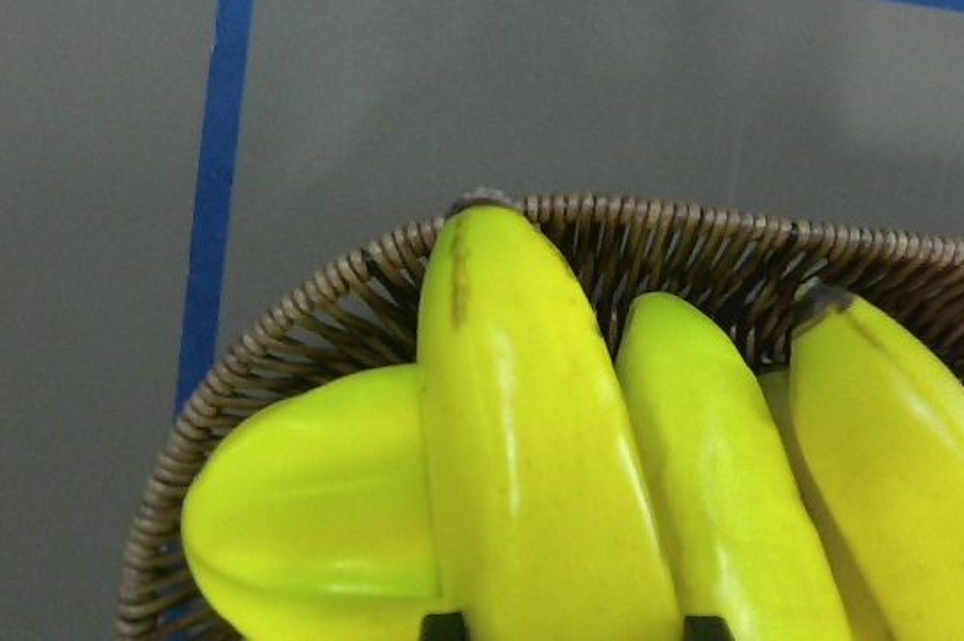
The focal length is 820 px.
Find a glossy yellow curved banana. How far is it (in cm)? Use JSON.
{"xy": [550, 553], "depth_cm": 13.9}
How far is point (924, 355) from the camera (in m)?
0.168
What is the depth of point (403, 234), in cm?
19.5
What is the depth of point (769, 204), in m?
0.242
